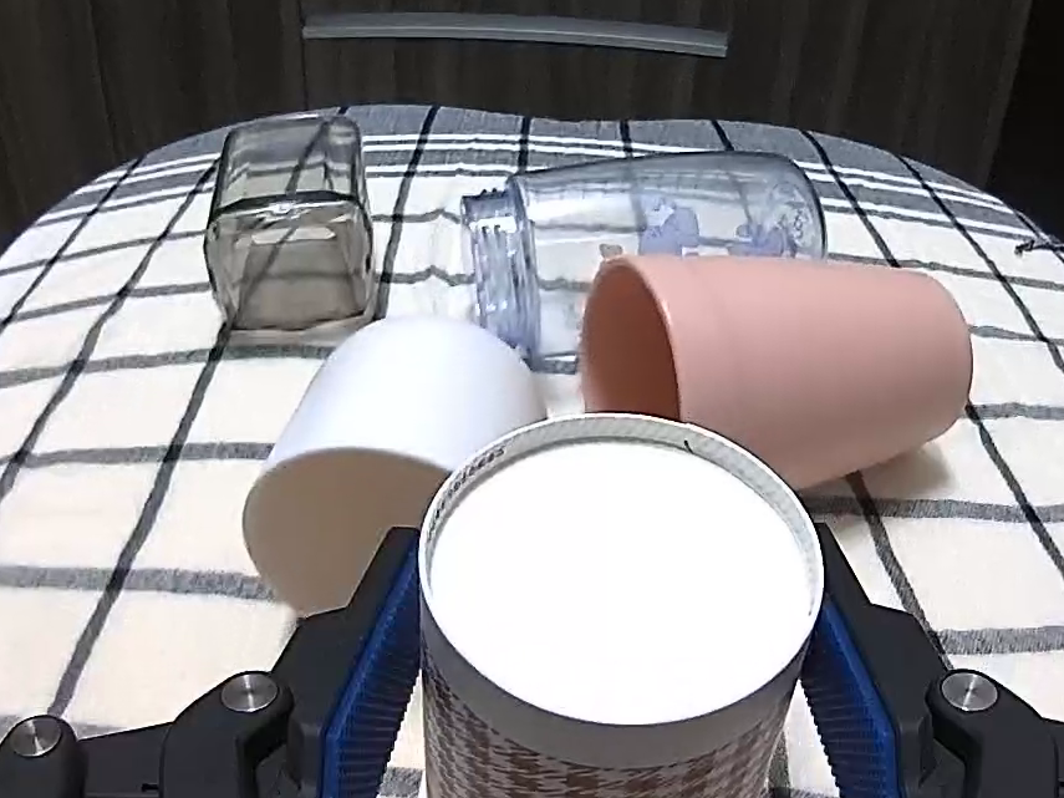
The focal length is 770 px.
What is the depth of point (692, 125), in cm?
48.3
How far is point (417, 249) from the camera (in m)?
0.331
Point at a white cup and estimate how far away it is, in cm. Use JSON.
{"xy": [411, 394], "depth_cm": 15.6}
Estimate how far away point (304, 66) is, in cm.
97.7
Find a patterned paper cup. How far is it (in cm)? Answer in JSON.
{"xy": [619, 573], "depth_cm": 9.1}
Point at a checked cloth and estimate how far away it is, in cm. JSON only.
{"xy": [51, 483], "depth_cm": 19.8}
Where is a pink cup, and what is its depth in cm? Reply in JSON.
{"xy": [819, 365], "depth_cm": 18.9}
